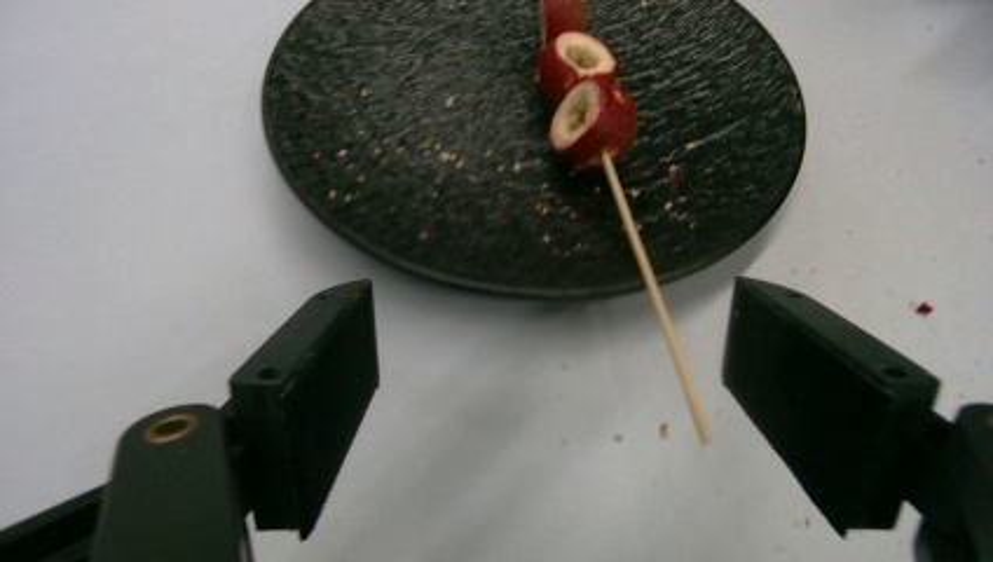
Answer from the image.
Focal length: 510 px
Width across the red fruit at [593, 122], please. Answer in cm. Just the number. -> 3.0
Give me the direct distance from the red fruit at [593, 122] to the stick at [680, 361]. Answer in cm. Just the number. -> 8.3
